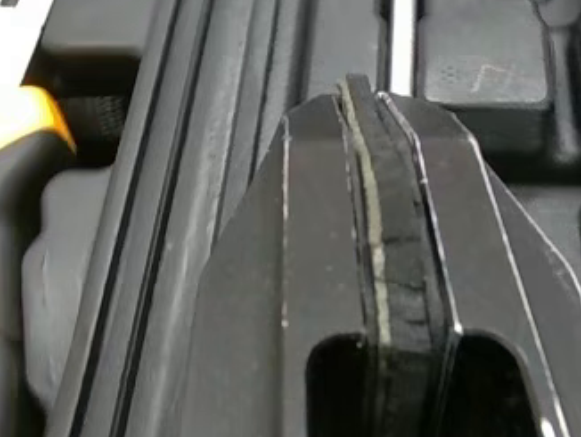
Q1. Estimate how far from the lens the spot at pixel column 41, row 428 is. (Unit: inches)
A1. 4.0

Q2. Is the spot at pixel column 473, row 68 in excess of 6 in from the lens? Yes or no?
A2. No.

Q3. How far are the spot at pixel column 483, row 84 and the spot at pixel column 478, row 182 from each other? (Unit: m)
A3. 0.049

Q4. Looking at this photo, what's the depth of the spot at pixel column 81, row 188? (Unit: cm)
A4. 11.0

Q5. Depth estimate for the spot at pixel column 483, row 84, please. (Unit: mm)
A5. 111

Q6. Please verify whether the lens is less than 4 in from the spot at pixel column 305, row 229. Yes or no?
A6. Yes.

